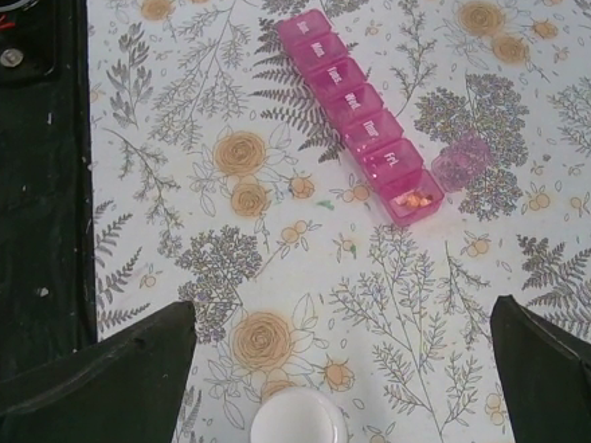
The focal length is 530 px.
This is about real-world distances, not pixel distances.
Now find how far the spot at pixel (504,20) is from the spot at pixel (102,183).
35.4 cm
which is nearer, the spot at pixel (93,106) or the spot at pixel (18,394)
The spot at pixel (18,394).
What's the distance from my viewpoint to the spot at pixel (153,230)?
39.3 cm or so.
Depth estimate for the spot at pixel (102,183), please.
I'd say 41.4 cm.
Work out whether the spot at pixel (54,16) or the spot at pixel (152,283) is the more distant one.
The more distant is the spot at pixel (54,16).
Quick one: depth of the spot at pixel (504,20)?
44.2 cm.
